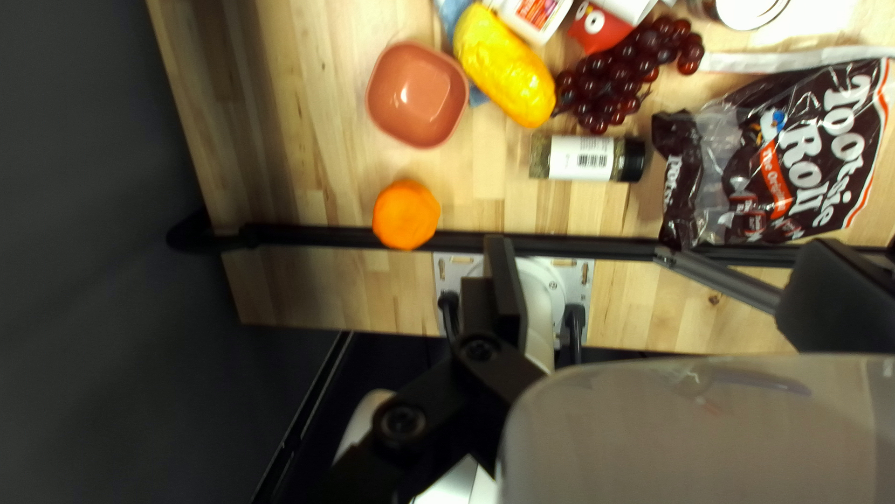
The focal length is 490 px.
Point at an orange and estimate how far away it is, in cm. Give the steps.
Position in the image: (405, 209)
Edges: (395, 248), (415, 182)
Apparent size = sqrt((415 - 395)^2 + (248 - 182)^2) = 69 px
Actual size ≈ 7.3 cm
Distance from the camera = focal length * actual size / apparent size = 490 * 7.3 / 69 = 51.8 cm
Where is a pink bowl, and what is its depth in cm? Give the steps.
Position in the image: (417, 88)
Edges: (372, 73), (461, 116)
Apparent size = sqrt((461 - 372)^2 + (116 - 73)^2) = 99 px
Actual size ≈ 9.5 cm
Distance from the camera = focal length * actual size / apparent size = 490 * 9.5 / 99 = 47.0 cm
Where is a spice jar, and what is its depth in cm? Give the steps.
Position in the image: (570, 158)
Edges: (530, 155), (644, 160)
Apparent size = sqrt((644 - 530)^2 + (160 - 155)^2) = 114 px
Actual size ≈ 10.5 cm
Distance from the camera = focal length * actual size / apparent size = 490 * 10.5 / 114 = 45.1 cm
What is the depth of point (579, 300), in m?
0.59
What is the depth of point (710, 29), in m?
0.44
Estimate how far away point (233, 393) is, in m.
0.73
